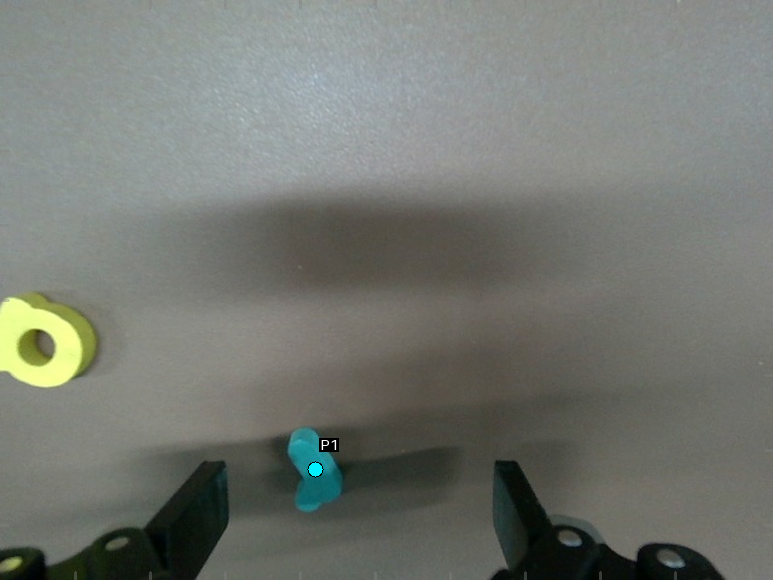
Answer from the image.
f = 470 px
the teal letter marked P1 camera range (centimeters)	15
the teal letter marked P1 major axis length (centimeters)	3
